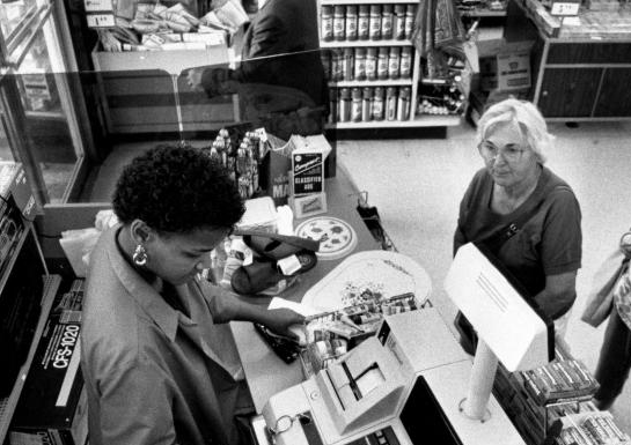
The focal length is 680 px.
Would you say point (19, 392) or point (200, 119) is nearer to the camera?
point (19, 392)

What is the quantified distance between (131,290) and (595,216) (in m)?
4.48

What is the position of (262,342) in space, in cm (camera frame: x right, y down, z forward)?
(-23, 51, 292)

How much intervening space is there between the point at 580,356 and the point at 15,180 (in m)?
3.41

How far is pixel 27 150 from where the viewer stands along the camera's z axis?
4706 millimetres

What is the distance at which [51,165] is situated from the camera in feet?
17.4

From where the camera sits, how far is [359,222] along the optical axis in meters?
3.69

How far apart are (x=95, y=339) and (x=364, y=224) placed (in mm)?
1960

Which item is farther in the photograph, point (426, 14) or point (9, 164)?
point (426, 14)

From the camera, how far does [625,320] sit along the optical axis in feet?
10.8

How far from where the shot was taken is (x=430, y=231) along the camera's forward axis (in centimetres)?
535

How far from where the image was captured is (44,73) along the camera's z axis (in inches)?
177

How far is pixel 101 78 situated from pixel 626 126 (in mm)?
4972

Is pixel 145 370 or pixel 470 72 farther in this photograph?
pixel 470 72

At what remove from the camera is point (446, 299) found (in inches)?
180

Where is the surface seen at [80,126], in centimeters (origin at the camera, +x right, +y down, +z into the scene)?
(-189, -77, 556)

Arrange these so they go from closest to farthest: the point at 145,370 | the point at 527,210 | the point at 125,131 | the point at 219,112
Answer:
1. the point at 145,370
2. the point at 527,210
3. the point at 219,112
4. the point at 125,131

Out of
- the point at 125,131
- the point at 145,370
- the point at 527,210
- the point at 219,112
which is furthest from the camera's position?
the point at 125,131

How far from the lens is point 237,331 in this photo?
300 centimetres

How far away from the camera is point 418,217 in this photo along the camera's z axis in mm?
5511

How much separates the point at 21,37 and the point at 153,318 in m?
3.35

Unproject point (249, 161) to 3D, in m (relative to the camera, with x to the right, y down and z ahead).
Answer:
(-0.35, -0.33, 3.67)

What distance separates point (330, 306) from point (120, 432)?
4.29 ft
